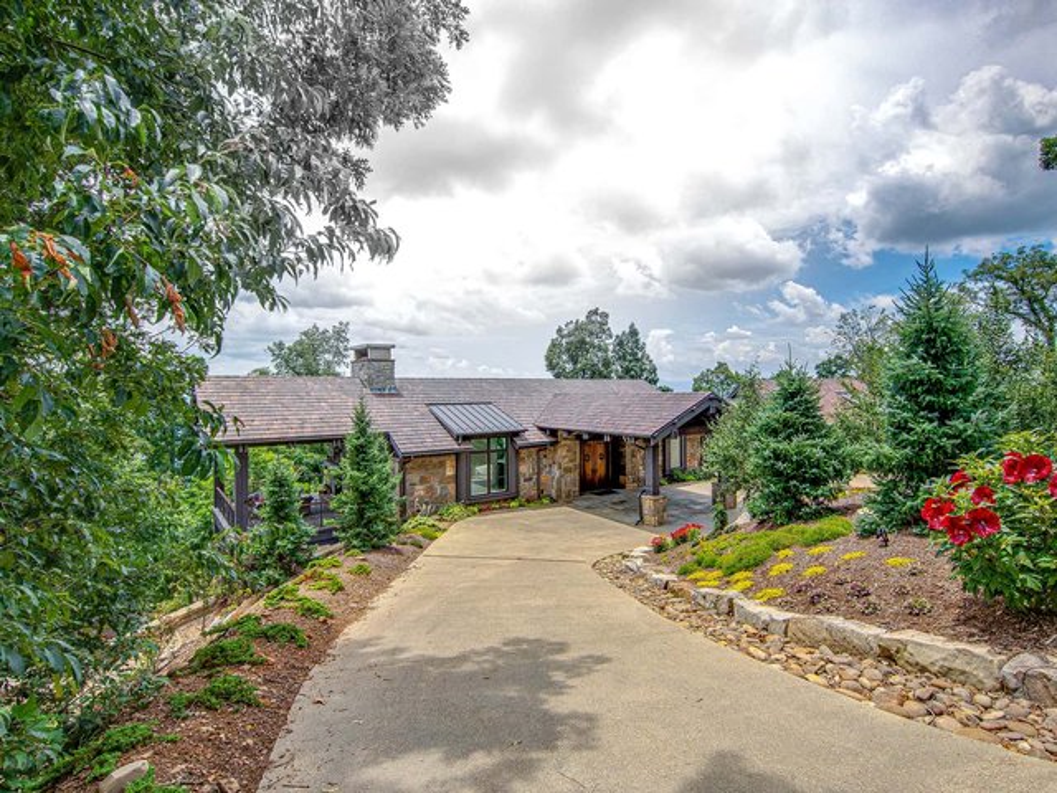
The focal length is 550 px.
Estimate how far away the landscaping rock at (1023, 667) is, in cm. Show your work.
Opposite edges: (1005, 686), (1046, 657)
Physical span ≈ 39.0 cm
Apparent span = √((1046 - 1005)² + (686 - 657)²) = 50 px
Depth = focal length × physical span / apparent span = 550 × 39.0 / 50 = 429.0 cm
